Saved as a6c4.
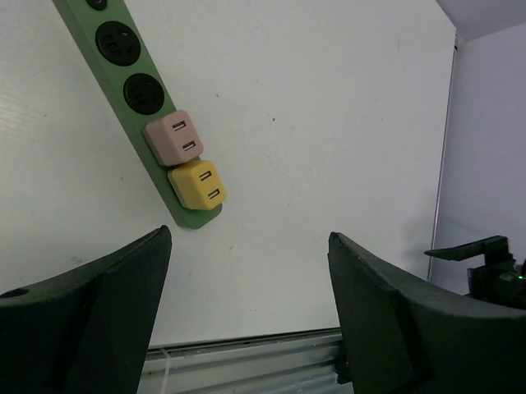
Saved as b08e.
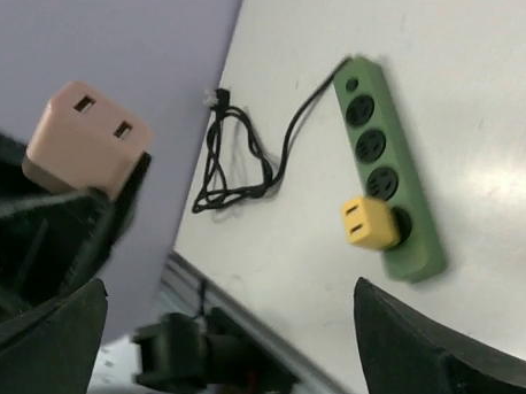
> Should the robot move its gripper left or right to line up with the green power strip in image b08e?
right
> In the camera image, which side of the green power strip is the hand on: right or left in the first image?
right
